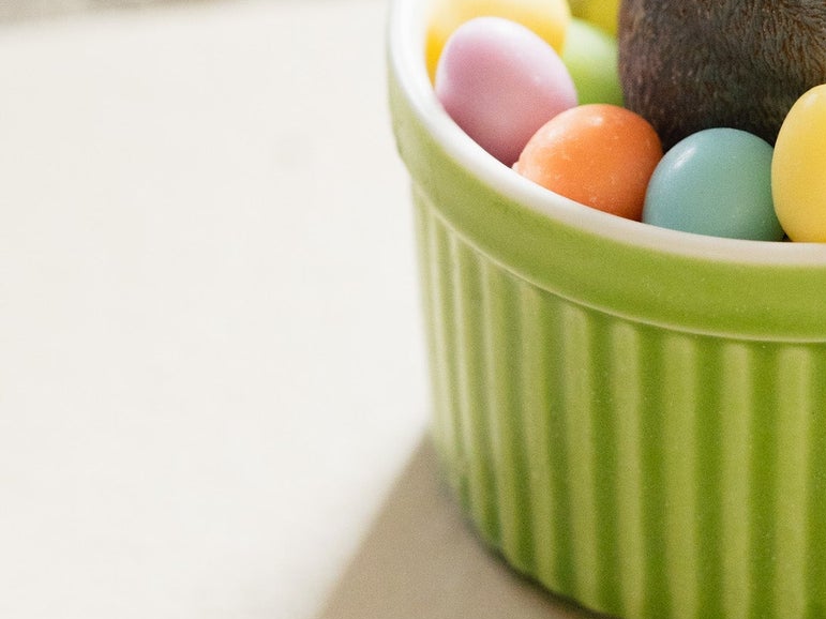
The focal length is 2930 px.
Measured point to point, the green ceramic ramekin at pixel 786,355 and the orange egg at pixel 595,159 are 31 mm apart.
Measured point to point, the point at 523,211 and the point at 759,359 are 29 mm apart.
Measured point to point, the point at 328,102 and the point at 144,164 are 28 mm apart.
The distance between the lens and the point at 144,164 is 407 mm.
From the lens, the orange egg at pixel 595,159 is about 318 mm away.
Measured from the camera, the closer of the point at 328,102 and the point at 523,211 is the point at 523,211.
